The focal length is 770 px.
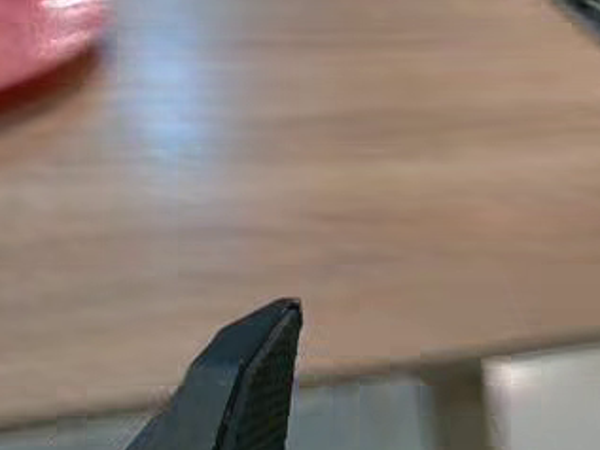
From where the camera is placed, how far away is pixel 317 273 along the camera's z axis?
282mm

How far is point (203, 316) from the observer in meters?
0.263

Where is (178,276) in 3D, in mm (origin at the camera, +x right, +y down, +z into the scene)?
(-41, 18, 279)

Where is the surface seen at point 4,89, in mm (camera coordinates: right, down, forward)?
(-130, -61, 369)

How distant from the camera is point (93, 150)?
34.2 cm

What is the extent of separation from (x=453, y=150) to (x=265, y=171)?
8.9cm

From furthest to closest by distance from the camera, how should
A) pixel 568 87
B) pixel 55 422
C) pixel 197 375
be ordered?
1. pixel 568 87
2. pixel 55 422
3. pixel 197 375

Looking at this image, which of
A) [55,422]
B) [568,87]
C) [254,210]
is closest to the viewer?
[55,422]

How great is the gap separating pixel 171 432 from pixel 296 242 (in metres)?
0.217

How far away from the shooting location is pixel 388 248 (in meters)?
0.295

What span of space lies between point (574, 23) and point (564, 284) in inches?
11.36

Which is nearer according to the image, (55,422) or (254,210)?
(55,422)

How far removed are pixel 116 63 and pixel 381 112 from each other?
0.443ft

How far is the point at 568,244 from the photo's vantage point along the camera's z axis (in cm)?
30.0

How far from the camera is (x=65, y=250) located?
290 millimetres

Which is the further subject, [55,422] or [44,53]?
[44,53]

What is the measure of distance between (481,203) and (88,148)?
0.168 metres

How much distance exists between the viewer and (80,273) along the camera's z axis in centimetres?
28.1

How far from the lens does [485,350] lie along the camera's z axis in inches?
10.01

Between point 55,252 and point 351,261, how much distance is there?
0.104m

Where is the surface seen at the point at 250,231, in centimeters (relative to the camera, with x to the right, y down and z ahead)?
(-1.8, 0.2, 30.1)

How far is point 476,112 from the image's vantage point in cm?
39.0

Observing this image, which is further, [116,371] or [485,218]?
[485,218]
